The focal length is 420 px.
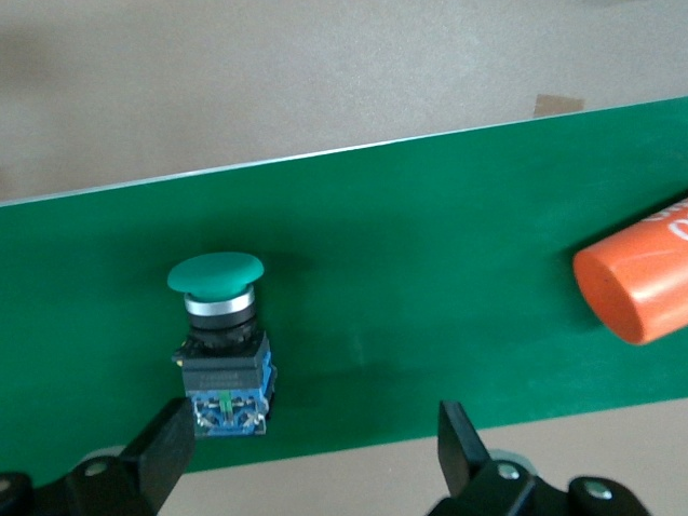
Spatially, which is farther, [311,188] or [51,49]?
[51,49]

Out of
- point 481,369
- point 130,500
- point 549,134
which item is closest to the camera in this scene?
point 130,500

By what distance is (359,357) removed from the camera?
0.20 m

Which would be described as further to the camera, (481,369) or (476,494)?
(481,369)

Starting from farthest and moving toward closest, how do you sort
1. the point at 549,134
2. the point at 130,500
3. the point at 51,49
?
the point at 51,49
the point at 549,134
the point at 130,500

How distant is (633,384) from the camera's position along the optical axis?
0.687 ft

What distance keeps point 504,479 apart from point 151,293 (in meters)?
0.16

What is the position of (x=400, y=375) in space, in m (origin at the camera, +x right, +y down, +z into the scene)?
(0.028, 0.058, 0.206)

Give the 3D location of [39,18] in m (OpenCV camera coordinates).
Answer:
(-0.166, -0.131, 0.229)

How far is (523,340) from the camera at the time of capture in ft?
0.67

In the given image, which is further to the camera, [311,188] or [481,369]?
[481,369]

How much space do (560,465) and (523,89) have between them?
26.5 cm

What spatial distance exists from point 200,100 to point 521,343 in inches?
8.61

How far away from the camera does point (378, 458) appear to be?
29.9 centimetres

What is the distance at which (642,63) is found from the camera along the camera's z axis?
240 millimetres

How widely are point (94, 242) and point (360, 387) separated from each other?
141 mm

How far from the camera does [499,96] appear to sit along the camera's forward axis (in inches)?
9.58

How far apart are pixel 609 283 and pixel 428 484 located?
20.7 centimetres

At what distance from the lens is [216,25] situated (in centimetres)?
23.1

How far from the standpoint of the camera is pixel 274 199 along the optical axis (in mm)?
185

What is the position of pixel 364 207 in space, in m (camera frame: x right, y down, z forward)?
(0.009, -0.022, 0.187)

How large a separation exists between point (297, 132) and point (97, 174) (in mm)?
122

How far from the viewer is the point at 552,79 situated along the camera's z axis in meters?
0.24
